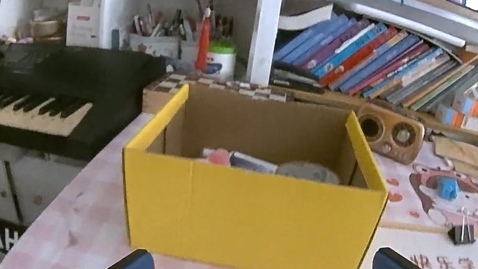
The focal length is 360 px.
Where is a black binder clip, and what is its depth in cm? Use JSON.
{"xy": [461, 234], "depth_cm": 44.8}
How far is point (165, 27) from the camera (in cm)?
88.3
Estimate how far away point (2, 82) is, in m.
0.620
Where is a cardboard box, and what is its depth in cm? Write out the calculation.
Position in the image: (187, 208)
Endpoints: (123, 161), (384, 205)
Apparent span = √((384 − 123)² + (205 − 161)²) = 265 px
True span ≈ 23.5 cm
Distance = focal length × true span ÷ apparent span = 360 × 23.5 ÷ 265 = 31.9 cm
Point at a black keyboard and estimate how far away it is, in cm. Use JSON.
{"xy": [57, 99], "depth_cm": 60.9}
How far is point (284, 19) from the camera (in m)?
0.732
